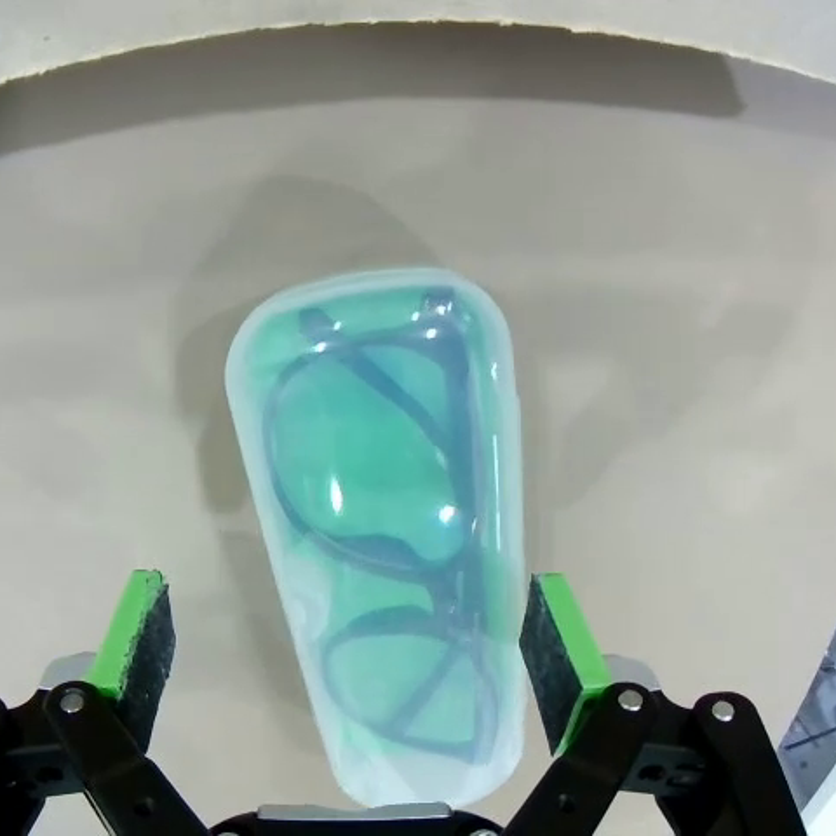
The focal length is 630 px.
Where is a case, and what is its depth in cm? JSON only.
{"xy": [378, 521], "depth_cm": 15.4}
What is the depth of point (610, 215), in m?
0.136
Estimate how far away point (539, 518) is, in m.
0.169
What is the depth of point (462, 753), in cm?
18.7
